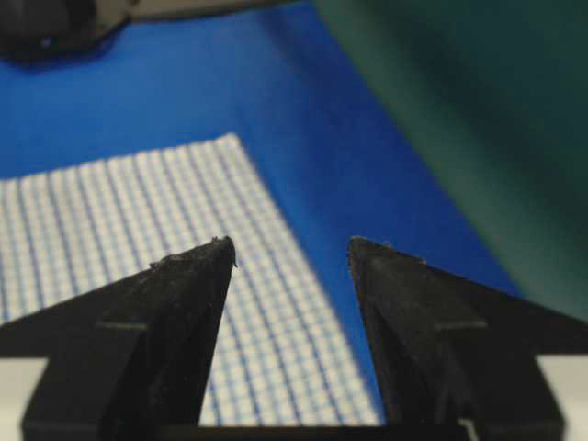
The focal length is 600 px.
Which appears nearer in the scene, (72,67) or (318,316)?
(318,316)

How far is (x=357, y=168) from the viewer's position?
0.603 metres

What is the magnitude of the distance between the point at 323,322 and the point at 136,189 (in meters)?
0.222

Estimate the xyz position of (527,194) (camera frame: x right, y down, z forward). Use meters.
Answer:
(0.201, -0.029, 0.505)

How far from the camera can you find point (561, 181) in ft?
1.532

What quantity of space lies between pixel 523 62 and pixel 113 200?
0.371 meters

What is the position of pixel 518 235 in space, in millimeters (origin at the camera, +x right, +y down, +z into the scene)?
(200, 6, 522)

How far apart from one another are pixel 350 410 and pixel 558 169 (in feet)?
0.806

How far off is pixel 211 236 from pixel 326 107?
229mm

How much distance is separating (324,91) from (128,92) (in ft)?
0.726

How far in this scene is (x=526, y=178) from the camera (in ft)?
1.648

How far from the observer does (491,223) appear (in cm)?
54.4

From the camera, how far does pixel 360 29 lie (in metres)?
0.719

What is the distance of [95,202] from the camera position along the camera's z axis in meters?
0.545

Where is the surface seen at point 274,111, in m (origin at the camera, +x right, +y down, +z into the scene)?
(-0.018, -0.129, 0.657)

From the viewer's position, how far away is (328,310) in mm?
483

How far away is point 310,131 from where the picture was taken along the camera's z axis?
638 millimetres

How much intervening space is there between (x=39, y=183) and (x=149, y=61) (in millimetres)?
225

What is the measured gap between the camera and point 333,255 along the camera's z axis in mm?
523

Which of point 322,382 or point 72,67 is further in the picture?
point 72,67

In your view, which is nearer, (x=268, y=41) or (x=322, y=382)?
(x=322, y=382)
